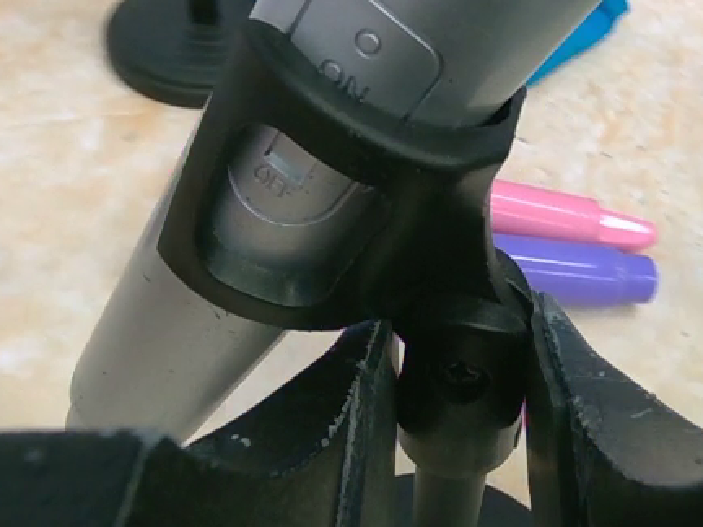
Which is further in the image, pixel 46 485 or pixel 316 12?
pixel 316 12

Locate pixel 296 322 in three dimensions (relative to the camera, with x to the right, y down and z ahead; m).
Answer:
(-0.008, 0.009, 0.110)

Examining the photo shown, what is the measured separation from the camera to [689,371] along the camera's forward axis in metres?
0.332

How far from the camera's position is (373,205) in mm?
91

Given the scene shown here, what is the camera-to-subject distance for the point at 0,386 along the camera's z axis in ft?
0.988

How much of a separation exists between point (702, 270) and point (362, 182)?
1.146 feet

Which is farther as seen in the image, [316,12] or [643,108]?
[643,108]

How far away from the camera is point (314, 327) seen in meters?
0.112

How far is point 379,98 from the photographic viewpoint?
0.080 m

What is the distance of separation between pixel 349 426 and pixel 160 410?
63 mm

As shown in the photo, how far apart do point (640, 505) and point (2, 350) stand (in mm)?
307

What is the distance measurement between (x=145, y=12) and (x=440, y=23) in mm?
398

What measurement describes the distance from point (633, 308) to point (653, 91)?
20.3cm

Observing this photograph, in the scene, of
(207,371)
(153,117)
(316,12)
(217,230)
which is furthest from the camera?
(153,117)

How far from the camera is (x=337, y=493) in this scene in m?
0.066

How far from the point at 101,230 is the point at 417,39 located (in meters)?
0.303

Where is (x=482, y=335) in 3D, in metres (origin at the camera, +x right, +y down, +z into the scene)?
(0.022, 0.012, 0.114)

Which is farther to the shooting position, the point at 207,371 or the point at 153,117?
the point at 153,117

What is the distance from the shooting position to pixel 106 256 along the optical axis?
1.126ft

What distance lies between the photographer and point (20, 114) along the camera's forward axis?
15.43 inches

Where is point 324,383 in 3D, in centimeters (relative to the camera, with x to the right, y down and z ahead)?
(-0.3, 1.6, 9.9)

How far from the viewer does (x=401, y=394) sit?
4.95 inches

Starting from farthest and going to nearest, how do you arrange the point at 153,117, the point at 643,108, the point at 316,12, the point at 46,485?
1. the point at 643,108
2. the point at 153,117
3. the point at 316,12
4. the point at 46,485
